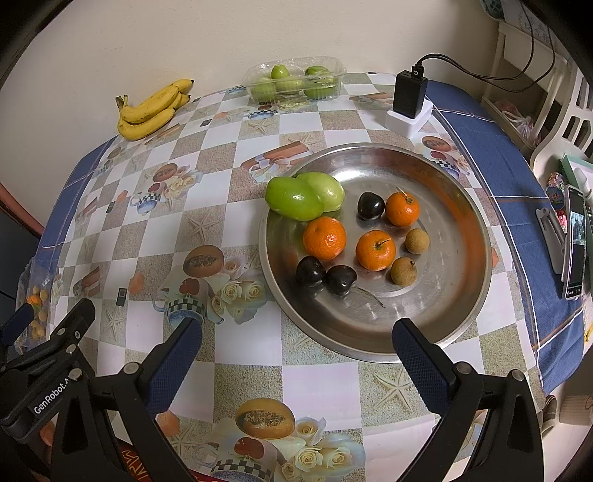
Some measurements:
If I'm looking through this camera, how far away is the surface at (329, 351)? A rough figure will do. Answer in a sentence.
The estimated depth of the surface at (329, 351) from the camera is 19 cm.
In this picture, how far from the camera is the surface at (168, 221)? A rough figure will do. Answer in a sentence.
The z-distance from the camera to the surface at (168, 221) is 28 cm.
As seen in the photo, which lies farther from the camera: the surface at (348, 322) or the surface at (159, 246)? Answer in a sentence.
In this photo, of the surface at (348, 322) and the surface at (159, 246), the more distant one is the surface at (159, 246).
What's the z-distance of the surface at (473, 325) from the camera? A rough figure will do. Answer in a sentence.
The surface at (473, 325) appears at a camera distance of 17 cm.
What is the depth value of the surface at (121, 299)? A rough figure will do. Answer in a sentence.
From the viewpoint of this photo, the surface at (121, 299) is 23 cm away.
